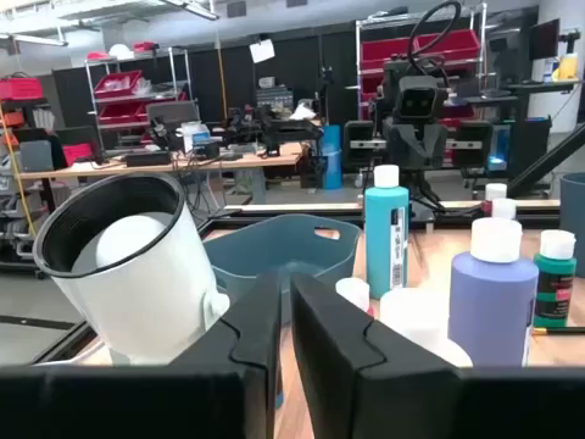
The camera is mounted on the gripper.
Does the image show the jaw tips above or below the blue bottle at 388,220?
The jaw tips appear below the blue bottle at 388,220 in the image.
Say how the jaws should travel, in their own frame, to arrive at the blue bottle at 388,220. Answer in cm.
Shift 14.9cm to the right, 9.7cm down and 33.3cm forward.
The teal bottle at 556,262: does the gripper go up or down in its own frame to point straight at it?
In the gripper frame, pointing straight at the teal bottle at 556,262 requires the gripper to move down.
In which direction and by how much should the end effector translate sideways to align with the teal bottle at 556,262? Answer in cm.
It's 29.0cm to the right.
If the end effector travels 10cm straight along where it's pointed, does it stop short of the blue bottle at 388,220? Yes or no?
yes
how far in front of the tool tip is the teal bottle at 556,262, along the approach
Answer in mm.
Approximately 251mm.
